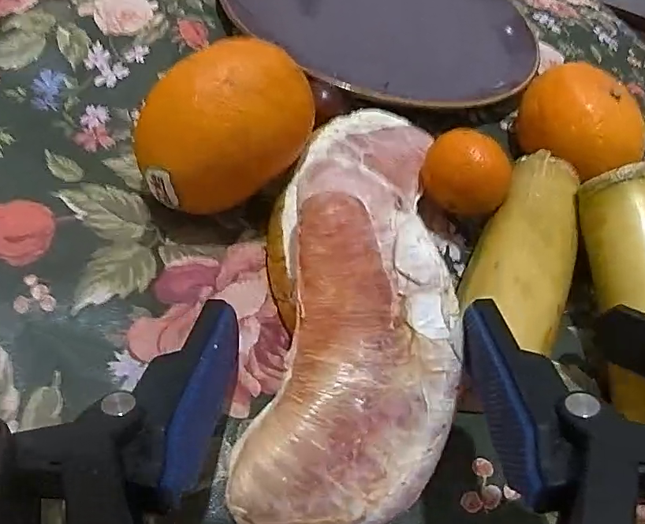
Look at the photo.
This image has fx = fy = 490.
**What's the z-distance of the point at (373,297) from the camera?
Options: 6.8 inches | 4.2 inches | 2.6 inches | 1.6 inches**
4.2 inches

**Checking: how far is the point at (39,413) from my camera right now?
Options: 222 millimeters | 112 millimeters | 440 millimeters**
112 millimeters

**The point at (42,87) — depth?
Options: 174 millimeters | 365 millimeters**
174 millimeters

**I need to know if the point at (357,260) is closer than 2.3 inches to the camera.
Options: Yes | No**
No

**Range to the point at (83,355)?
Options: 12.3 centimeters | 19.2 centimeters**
12.3 centimeters

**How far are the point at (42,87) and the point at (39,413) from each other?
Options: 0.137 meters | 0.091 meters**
0.137 meters

